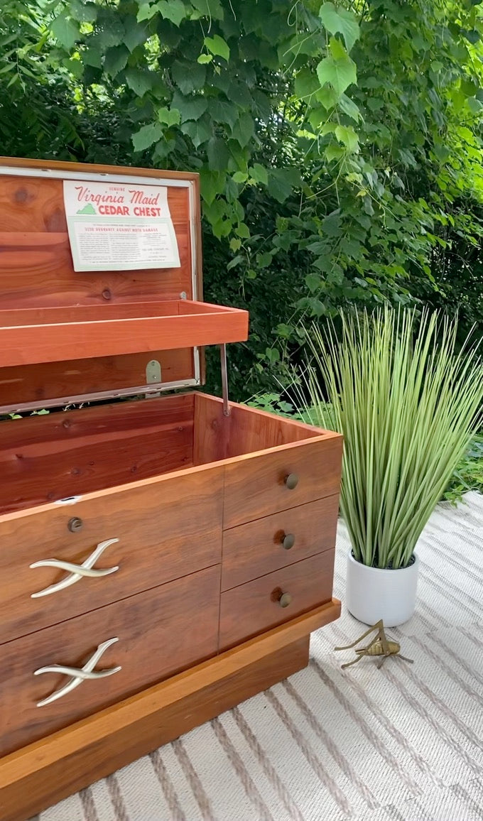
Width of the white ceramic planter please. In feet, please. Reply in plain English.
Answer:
The white ceramic planter is approximately 0.5 feet in width.
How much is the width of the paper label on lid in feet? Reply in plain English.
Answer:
For the paper label on lid, the width is 0.8 feet.
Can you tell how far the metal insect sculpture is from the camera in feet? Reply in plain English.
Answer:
From the lens, the metal insect sculpture is about 5.9 feet away.
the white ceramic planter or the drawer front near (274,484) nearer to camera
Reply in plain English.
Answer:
Between the white ceramic planter and the drawer front near (274,484), the one closer to the camera is the drawer front.
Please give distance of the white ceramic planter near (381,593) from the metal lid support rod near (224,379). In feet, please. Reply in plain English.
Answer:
Going straight from the white ceramic planter near (381,593) to the metal lid support rod near (224,379) covers 2.0 feet.
